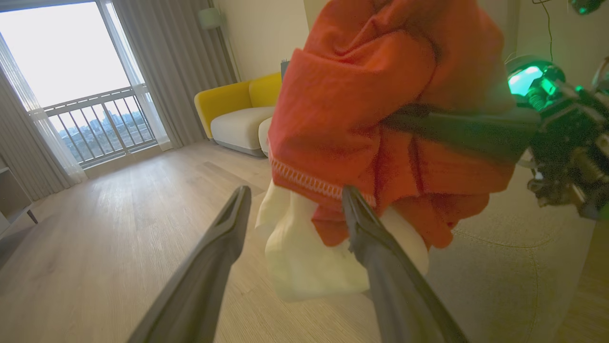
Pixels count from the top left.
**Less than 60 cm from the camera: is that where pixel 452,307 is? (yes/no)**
yes

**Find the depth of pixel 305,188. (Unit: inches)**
Maybe 4.9 in.

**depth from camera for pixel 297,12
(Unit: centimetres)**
Close to 235.7 cm.

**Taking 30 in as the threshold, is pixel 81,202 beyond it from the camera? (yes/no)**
yes

